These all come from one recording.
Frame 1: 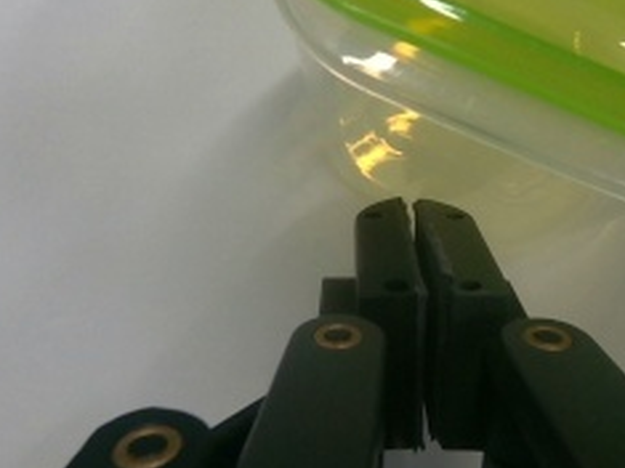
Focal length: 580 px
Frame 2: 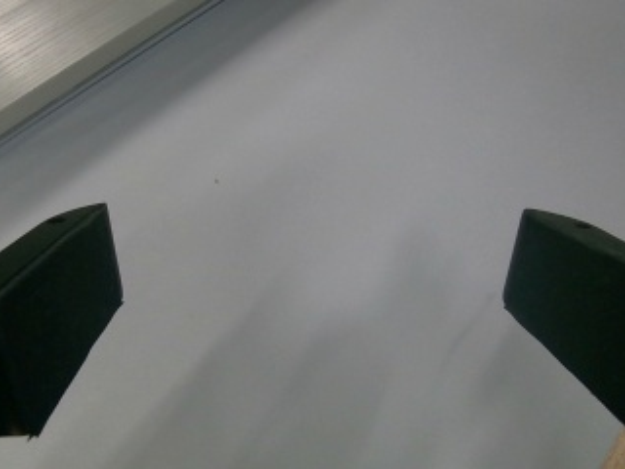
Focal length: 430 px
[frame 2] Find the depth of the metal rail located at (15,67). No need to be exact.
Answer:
184mm.
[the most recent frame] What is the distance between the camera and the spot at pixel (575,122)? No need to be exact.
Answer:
178mm.
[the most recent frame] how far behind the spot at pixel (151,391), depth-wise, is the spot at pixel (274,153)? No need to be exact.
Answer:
48mm.
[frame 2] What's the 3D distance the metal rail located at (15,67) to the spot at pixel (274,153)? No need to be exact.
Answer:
129mm.
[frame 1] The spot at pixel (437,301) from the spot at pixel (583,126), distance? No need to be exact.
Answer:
75mm.
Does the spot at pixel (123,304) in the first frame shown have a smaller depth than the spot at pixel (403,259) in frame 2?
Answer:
Yes.
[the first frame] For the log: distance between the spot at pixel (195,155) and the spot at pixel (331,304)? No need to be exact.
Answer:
52mm.
